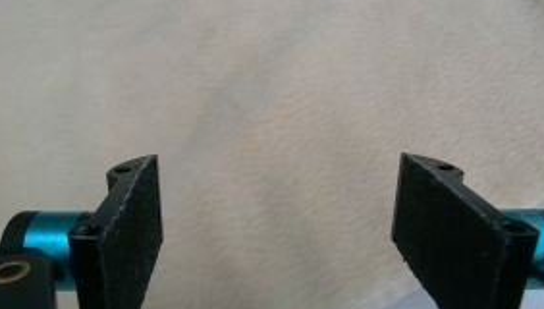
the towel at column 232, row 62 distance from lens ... 0.202 m
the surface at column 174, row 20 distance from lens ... 0.219 m
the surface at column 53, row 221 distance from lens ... 0.074 m
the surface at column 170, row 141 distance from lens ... 0.175 m
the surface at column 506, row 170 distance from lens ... 0.173 m
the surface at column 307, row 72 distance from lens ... 0.200 m
